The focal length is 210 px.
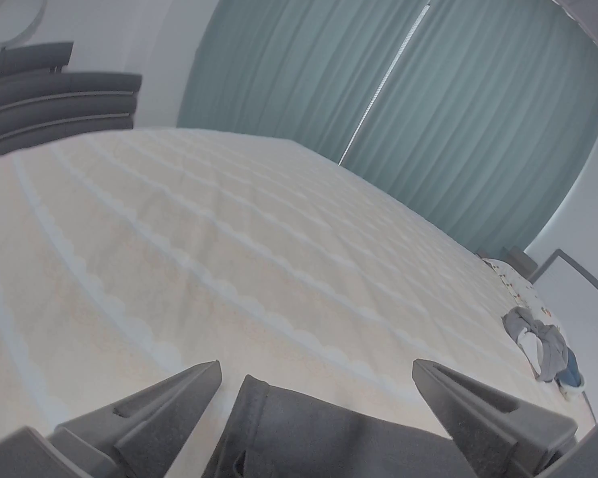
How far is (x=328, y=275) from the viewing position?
0.257 m

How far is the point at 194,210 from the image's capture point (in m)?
0.254

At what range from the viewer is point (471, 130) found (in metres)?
1.089

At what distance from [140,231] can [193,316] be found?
11.4 centimetres

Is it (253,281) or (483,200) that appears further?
(483,200)

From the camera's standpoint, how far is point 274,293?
198 millimetres

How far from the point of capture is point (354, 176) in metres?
1.096

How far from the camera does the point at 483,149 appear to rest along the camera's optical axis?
43.31 inches

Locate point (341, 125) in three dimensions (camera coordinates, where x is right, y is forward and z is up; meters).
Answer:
(0.292, 1.411, 0.831)

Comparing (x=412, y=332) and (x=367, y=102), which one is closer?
(x=412, y=332)

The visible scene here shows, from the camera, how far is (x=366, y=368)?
0.529 feet

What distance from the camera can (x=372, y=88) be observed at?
1.238m

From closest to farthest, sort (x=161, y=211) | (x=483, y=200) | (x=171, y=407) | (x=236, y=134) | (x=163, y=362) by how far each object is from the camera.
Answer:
1. (x=171, y=407)
2. (x=163, y=362)
3. (x=161, y=211)
4. (x=236, y=134)
5. (x=483, y=200)

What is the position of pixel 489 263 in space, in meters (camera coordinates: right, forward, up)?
(1.275, 1.067, -0.134)

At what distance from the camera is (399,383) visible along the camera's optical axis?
158 mm

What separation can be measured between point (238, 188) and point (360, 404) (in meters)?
0.351

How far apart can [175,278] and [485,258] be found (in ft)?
5.650

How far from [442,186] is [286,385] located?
1.655 m

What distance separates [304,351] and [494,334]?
47.6 centimetres

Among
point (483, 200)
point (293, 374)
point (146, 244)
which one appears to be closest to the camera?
point (293, 374)

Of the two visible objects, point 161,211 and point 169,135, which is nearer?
point 161,211

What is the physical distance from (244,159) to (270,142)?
0.450 m

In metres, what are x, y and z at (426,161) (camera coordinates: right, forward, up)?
(0.888, 1.293, 0.573)
